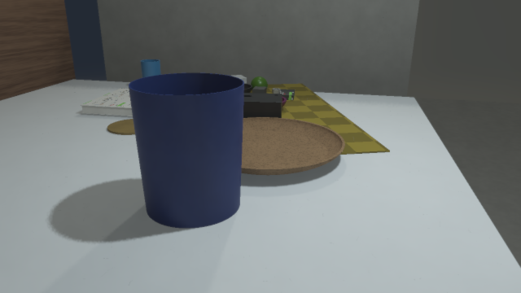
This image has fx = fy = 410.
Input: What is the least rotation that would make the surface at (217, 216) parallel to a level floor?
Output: 87 degrees.
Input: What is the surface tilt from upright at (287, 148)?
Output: 90 degrees.
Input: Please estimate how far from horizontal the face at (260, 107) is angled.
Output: 90 degrees.
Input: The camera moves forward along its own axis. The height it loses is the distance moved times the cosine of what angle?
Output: 70 degrees.
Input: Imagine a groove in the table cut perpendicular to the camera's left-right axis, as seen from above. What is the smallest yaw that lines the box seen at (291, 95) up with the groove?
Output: 7 degrees.
